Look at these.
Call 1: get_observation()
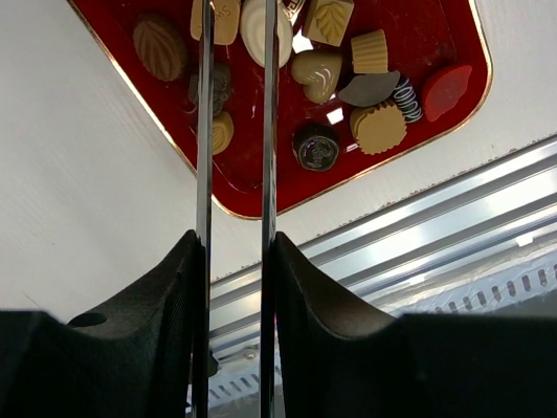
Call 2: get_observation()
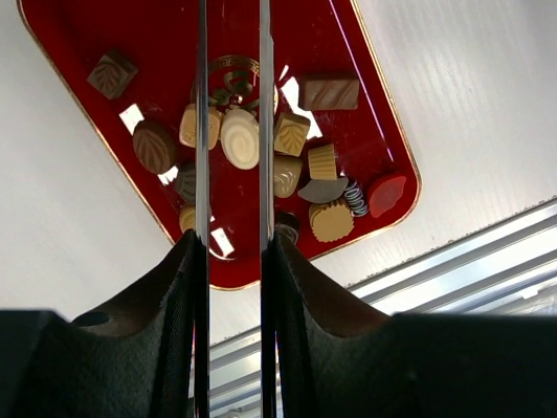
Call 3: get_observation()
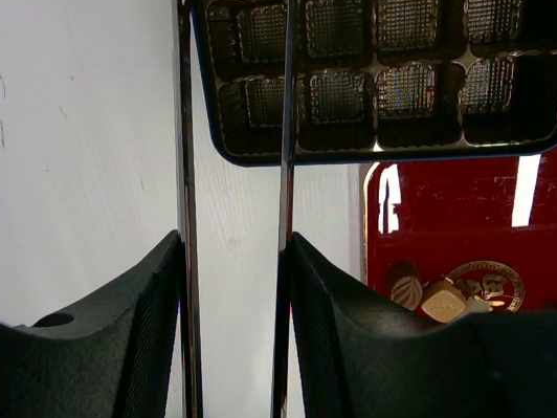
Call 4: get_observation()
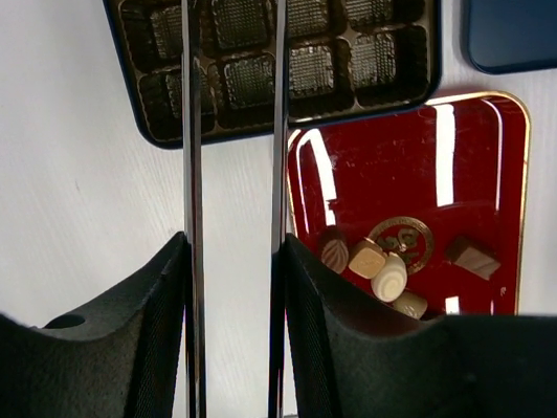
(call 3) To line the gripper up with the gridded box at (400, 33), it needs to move 96 mm right.
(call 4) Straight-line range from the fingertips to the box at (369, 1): 204 mm.
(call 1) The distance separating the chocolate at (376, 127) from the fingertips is 122 mm.
